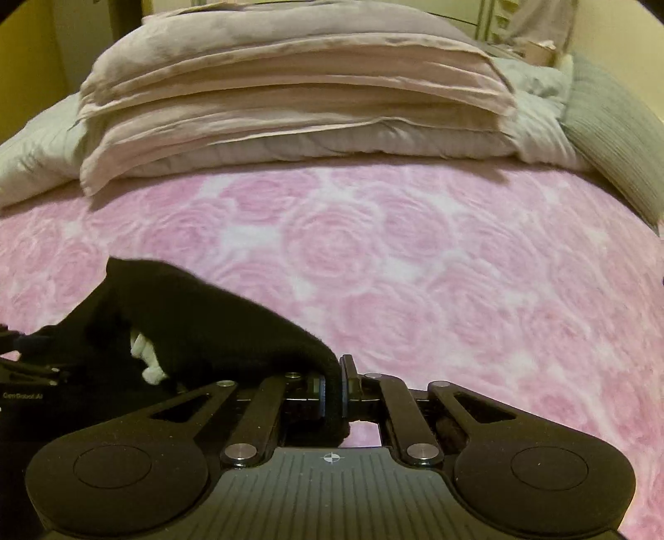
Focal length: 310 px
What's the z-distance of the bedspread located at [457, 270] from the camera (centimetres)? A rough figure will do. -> I'd say 36 cm.
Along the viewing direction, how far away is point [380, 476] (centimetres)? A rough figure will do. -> It's about 5 cm away.
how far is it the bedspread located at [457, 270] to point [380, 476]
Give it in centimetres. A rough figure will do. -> I get 34 cm.
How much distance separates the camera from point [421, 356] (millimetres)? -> Point [421, 356] sits about 288 mm away.
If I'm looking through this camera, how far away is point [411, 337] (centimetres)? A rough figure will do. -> Close to 30 cm.
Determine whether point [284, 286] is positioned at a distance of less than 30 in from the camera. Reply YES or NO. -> YES
